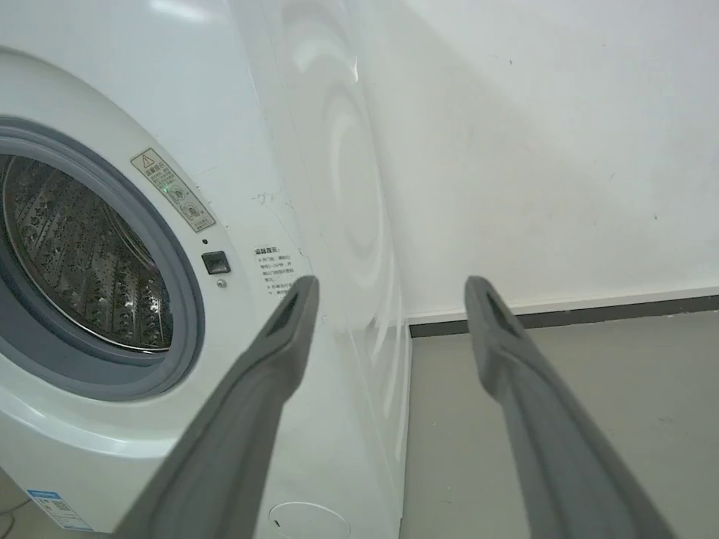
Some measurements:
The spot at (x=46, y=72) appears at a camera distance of 30.3 cm.
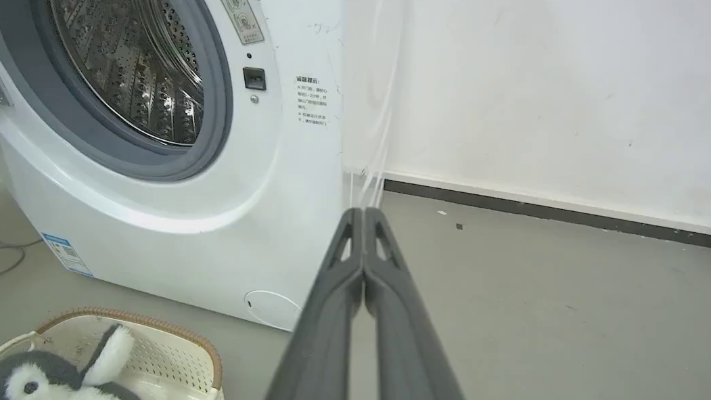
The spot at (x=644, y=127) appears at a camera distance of 73.5 cm.
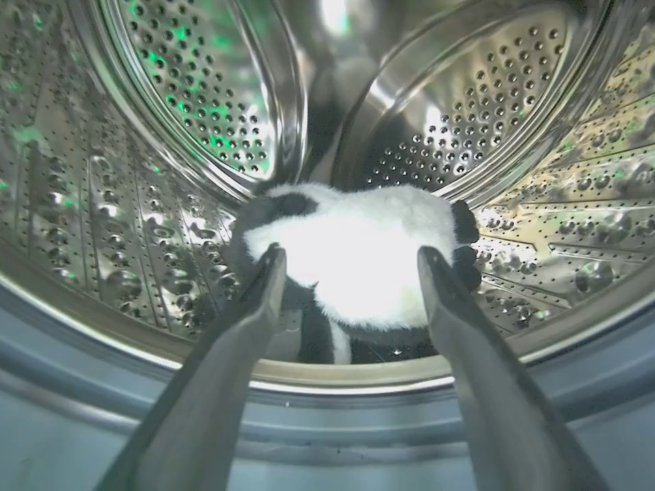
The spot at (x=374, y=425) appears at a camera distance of 15.5 cm.
